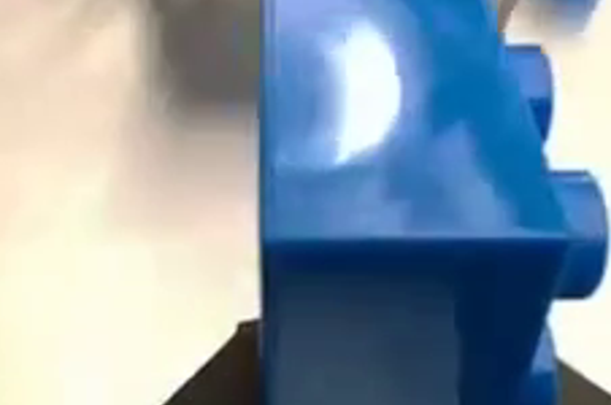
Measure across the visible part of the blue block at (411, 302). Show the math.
Physical size ≈ 2.2 cm
Edge pixels: (263, 302), (550, 302)
Apparent size = 550 - 263 = 287 px
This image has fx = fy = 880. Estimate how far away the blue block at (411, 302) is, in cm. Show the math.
Distance = focal length * physical size / apparent size = 880 * 2.2 / 287 = 6.7 cm
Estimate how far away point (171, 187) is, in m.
0.466
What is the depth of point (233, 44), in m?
0.545
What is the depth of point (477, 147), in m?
0.070
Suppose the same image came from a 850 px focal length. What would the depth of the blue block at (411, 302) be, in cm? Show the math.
Distance = focal length * physical size / apparent size = 850 * 2.2 / 287 = 6.5 cm
